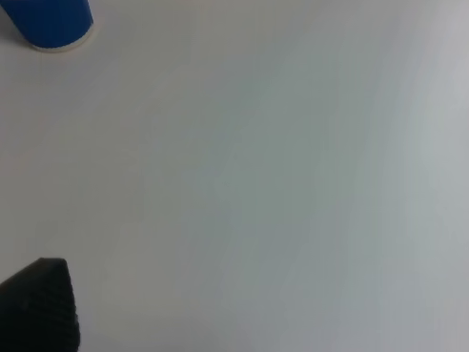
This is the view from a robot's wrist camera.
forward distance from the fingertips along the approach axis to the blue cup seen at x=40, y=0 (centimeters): 34.4
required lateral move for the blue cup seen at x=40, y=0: left
